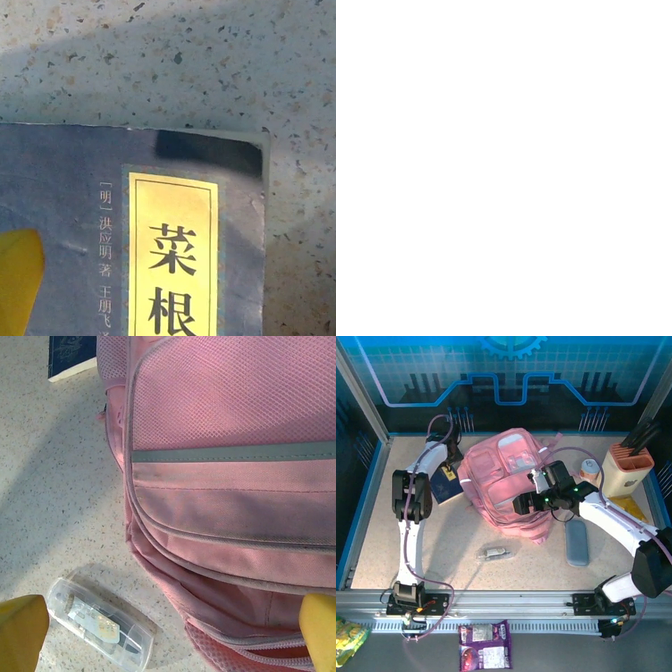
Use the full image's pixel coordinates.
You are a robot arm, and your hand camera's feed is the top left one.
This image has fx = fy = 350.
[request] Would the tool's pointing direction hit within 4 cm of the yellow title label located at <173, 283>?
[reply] yep
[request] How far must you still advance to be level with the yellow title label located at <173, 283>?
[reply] 0.8 cm
